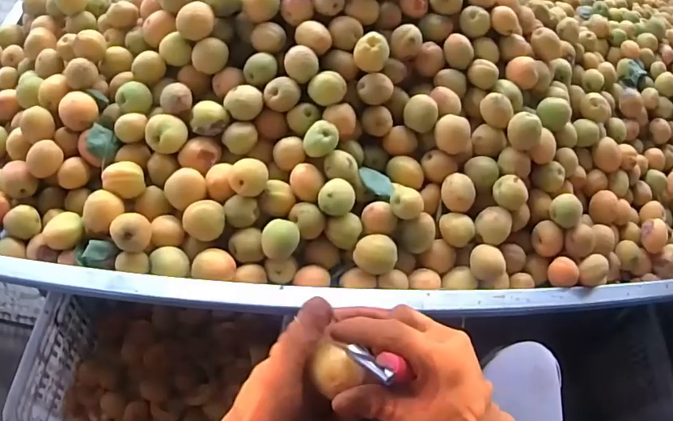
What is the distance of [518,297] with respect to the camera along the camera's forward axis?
1.793 feet

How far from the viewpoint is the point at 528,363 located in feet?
1.682

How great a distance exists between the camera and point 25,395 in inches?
21.03

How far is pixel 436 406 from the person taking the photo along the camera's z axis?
303 mm

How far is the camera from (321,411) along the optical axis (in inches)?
13.08

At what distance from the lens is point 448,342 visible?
317 mm

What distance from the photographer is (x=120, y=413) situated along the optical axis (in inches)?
26.57
